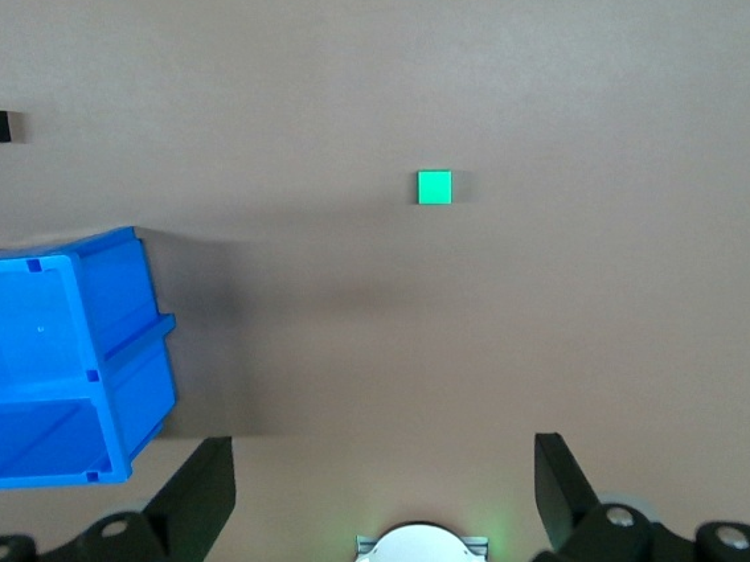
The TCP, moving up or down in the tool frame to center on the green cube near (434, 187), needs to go 90 millimeters up.
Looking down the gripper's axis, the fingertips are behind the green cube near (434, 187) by 402 millimeters.
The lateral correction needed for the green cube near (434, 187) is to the right.
